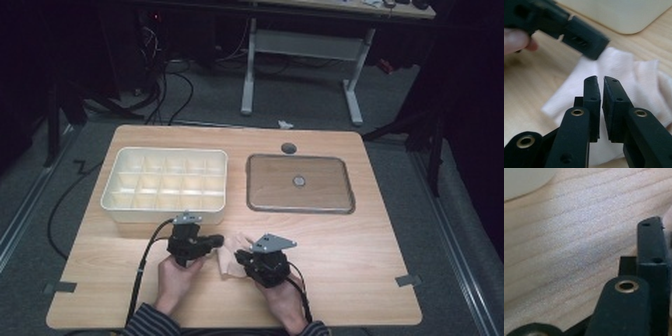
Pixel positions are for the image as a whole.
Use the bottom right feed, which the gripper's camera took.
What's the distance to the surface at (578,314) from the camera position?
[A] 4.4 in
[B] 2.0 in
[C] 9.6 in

[A]

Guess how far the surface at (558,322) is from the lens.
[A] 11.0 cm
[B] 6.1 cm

[A]

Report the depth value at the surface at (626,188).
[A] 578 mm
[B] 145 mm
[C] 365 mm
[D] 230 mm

[B]

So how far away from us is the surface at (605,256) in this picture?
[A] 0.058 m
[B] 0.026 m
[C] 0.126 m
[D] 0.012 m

[C]

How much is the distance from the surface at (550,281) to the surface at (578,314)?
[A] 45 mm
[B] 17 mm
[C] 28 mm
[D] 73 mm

[B]

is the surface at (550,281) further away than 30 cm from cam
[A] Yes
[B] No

[B]

